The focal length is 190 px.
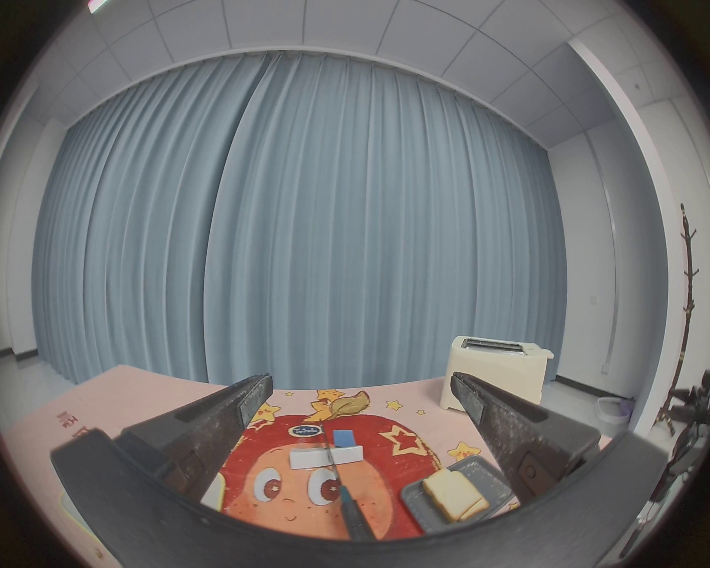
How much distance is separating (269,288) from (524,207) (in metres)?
2.037

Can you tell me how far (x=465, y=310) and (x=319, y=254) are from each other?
0.957 metres

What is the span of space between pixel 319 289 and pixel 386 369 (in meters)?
0.581

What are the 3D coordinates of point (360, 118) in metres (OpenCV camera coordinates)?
(0.037, -1.073, 1.005)

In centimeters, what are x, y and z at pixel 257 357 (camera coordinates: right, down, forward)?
(-50.5, 37.8, 90.0)

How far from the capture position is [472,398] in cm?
6.8

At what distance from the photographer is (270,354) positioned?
939mm

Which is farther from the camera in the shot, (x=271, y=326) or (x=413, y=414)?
(x=271, y=326)

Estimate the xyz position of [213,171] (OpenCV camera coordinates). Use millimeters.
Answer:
(-767, -613, 809)

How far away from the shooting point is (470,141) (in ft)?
3.783

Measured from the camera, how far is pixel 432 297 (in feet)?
3.541

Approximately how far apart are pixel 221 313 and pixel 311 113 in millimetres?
1267

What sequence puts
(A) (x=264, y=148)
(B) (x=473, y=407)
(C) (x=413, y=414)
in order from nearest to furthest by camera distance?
(B) (x=473, y=407) → (C) (x=413, y=414) → (A) (x=264, y=148)

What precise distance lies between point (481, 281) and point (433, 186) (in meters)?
0.695

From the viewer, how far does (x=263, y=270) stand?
36.55 inches

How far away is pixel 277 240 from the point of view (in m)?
0.928

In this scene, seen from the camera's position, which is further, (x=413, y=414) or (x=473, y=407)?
(x=413, y=414)

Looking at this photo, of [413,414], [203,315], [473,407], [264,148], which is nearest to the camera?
[473,407]

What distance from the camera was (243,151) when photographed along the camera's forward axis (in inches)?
33.53

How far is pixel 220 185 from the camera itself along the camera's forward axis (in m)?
0.808

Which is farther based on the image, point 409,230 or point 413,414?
point 409,230

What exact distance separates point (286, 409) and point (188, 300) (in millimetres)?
825

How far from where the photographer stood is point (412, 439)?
295mm
